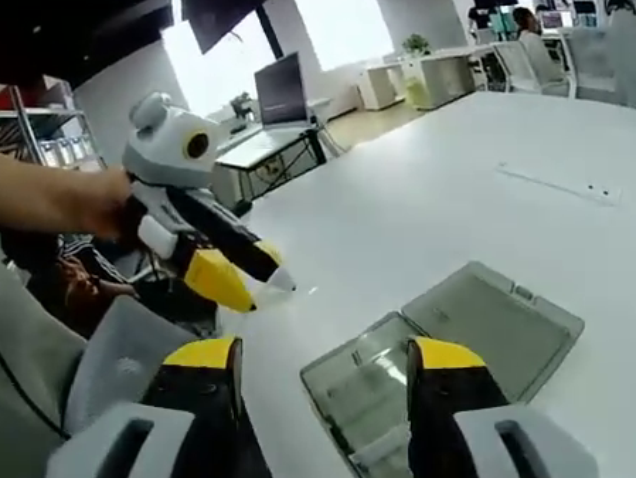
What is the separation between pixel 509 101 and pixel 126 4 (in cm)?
408.0

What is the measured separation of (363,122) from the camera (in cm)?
394.2

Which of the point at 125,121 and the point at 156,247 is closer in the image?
the point at 156,247

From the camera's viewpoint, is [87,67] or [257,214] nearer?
[257,214]

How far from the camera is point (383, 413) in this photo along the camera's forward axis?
0.808ft

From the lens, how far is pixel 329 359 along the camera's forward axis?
27.5 centimetres

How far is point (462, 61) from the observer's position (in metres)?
3.255

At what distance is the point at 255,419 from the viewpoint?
28.3 centimetres

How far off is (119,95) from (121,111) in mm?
242

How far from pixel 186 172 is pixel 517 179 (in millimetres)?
533

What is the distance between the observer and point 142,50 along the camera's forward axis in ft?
10.137

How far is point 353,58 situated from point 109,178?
4.936 m

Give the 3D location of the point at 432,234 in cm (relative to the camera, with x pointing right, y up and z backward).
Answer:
(17.6, 0.4, -43.8)

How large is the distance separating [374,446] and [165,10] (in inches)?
182.88

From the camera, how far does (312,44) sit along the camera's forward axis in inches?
155.20

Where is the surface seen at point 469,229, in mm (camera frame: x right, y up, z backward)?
(229, 11, -412)

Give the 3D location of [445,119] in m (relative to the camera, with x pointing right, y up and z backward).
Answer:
(0.420, 0.379, -0.858)

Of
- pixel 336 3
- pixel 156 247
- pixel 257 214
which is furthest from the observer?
pixel 336 3

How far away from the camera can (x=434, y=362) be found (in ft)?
0.292

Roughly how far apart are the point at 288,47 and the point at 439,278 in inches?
182.26

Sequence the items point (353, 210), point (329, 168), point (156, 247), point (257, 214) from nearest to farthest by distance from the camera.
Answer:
point (156, 247) → point (353, 210) → point (257, 214) → point (329, 168)

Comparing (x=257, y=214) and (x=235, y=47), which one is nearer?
(x=257, y=214)

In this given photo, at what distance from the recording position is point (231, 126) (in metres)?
2.629
